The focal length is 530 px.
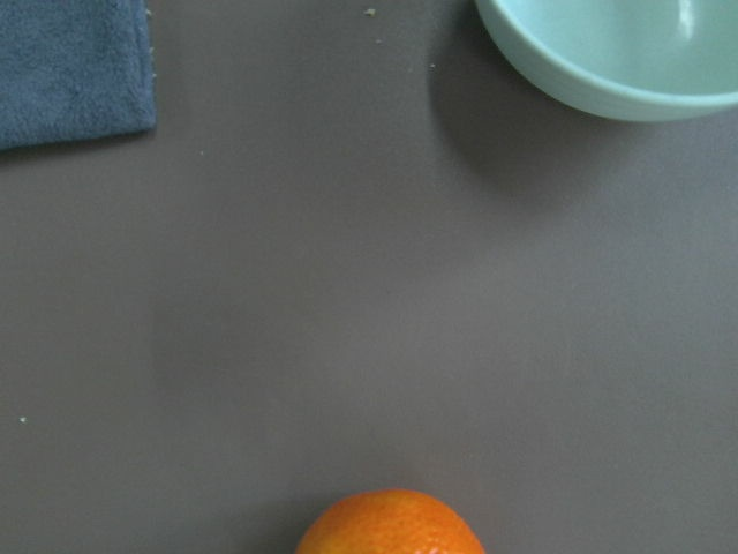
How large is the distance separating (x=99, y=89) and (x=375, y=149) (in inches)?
4.57

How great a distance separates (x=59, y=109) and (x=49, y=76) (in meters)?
0.015

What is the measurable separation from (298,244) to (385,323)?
4.8cm

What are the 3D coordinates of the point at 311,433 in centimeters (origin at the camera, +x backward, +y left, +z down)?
(-21.0, 2.3, 6.2)

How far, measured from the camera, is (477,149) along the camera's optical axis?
219 millimetres

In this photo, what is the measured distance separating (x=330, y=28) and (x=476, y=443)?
0.182 meters

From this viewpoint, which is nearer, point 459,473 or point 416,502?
point 416,502

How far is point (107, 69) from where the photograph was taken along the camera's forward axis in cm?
22.0

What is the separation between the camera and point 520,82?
8.72 inches

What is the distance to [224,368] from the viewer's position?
215 millimetres

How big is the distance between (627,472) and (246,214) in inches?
7.14

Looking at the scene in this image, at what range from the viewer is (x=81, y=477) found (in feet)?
0.699

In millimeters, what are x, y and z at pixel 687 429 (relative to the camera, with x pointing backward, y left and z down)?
(-204, -122, 59)

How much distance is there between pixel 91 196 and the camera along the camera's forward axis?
0.740ft

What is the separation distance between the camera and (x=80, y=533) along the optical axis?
0.691 feet

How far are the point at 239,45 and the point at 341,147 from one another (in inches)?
2.53

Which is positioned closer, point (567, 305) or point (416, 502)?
point (416, 502)

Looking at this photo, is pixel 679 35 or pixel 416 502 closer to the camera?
pixel 416 502

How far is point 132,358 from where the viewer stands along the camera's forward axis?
21.7cm

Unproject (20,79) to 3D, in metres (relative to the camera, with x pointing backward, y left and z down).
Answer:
(-0.221, 0.146, -0.082)

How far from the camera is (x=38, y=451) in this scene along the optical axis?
0.215 m
